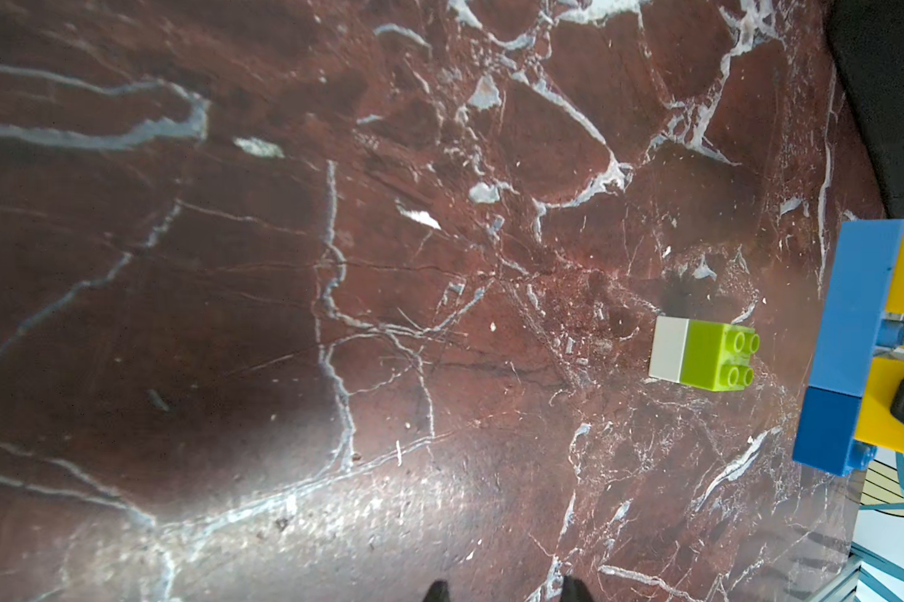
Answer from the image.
Q1. If this photo were flipped top-to-bottom, would the lime green brick at (722, 345) appear to the left or right of the blue brick at (869, 240)?
A1. left

Q2. If the image is read out row by row starting from the top, is the blue brick at (869, 240) reached after the lime green brick at (722, 345)?
A2. no

Q3. If I nudge the blue brick at (869, 240) horizontally to decrease its separation from the gripper, does it move left or right?
A3. left

